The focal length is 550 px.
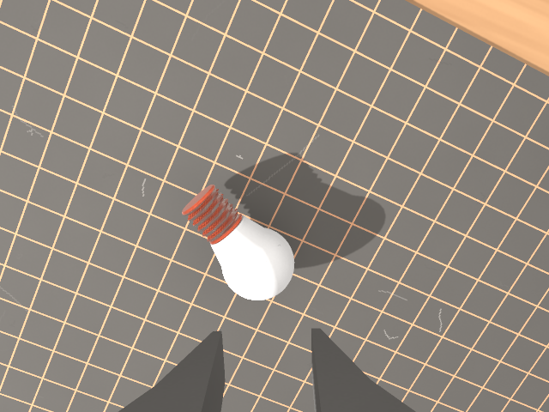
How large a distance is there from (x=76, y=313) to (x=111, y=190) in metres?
0.06

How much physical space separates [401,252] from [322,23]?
0.10 m

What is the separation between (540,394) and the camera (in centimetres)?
25.4

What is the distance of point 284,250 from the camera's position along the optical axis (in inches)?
8.22

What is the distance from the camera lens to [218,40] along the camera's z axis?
0.672 feet

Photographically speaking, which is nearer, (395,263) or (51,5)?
(51,5)

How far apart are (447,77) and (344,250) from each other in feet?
0.26

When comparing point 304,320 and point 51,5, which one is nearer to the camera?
point 51,5

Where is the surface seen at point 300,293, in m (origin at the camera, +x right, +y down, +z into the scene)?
(0.011, 0.038, 0.237)

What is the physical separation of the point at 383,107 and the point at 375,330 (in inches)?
3.87

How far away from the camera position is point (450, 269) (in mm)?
234

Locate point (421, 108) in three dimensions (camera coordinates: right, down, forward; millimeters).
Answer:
(58, -38, 213)

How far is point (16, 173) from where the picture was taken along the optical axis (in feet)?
0.72

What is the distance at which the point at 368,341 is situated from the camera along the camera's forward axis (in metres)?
0.24

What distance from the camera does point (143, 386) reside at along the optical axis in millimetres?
251

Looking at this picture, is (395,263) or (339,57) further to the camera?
(395,263)

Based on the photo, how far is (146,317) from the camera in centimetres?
24.0
